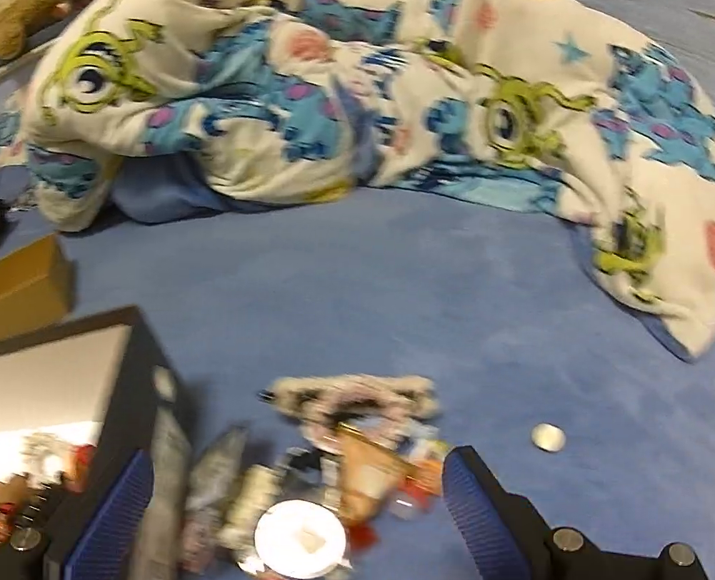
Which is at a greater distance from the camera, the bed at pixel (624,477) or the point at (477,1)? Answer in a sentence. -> The point at (477,1) is further.
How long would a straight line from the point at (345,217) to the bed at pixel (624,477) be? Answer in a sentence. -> They're about 487mm apart.
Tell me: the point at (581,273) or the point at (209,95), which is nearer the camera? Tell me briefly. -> The point at (581,273).
